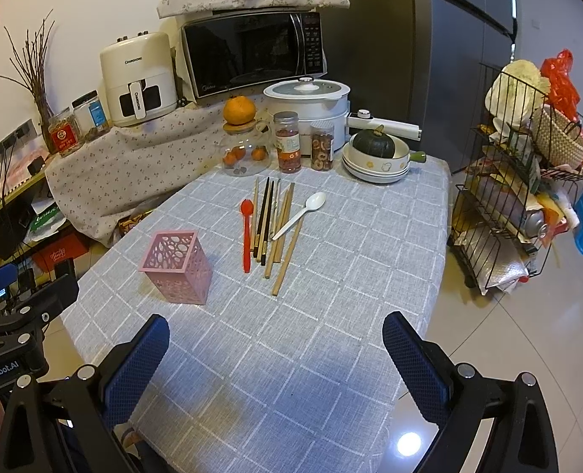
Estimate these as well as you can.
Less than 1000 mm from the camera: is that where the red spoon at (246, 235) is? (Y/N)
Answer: Y
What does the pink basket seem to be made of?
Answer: It seems to be made of plastic.
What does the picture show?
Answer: A robot's view of a cloth-covered table with utensils, a pink basket, jars and kitchen appliances around it.
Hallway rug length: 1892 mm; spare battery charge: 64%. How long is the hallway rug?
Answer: The hallway rug is 1892 mm long.
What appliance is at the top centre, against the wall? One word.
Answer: Microwave
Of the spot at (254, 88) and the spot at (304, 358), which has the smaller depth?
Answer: the spot at (304, 358)
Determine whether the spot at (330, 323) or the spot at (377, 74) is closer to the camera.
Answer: the spot at (330, 323)
